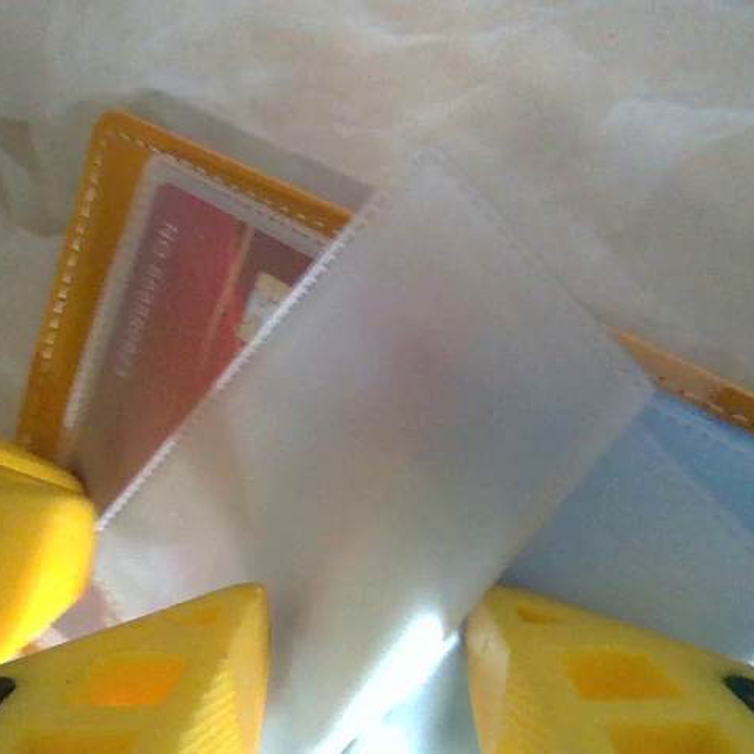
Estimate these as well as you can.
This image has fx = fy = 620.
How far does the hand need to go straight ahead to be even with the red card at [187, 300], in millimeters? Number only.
29
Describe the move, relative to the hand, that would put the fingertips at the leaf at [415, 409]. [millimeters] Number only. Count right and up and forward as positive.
(6, 31, 8)
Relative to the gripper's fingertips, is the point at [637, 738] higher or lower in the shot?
lower
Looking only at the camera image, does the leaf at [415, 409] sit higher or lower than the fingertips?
higher
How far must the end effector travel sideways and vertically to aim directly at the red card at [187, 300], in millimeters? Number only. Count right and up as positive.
(-30, 41)
